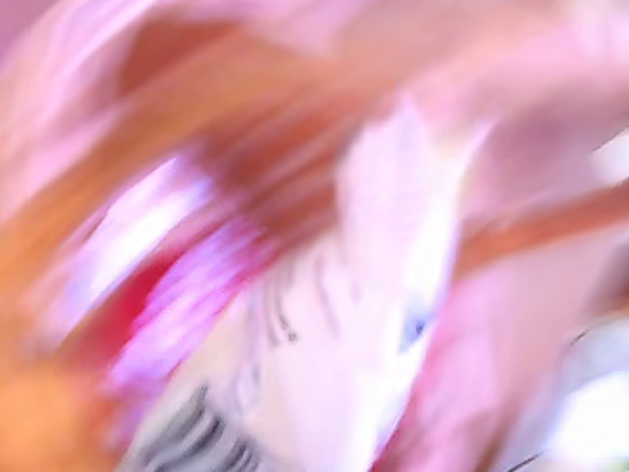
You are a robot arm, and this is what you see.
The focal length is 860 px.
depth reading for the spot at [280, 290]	14.5cm
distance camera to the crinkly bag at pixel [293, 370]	13.4cm
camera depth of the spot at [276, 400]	13.1cm
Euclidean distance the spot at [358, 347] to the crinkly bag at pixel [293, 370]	1.1cm
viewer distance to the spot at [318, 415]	12.7cm
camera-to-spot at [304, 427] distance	12.7cm
